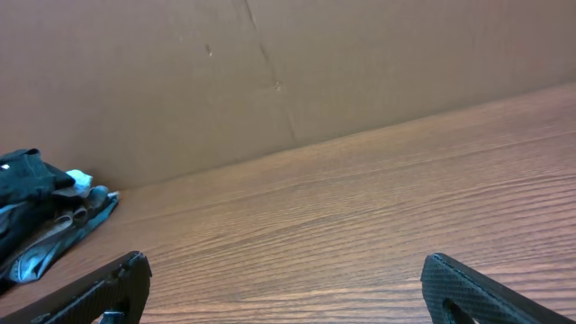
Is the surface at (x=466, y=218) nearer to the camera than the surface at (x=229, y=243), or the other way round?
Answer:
It's the surface at (x=466, y=218).
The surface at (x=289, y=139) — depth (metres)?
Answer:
The depth is 0.651 metres.
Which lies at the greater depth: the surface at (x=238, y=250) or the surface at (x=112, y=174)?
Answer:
the surface at (x=112, y=174)
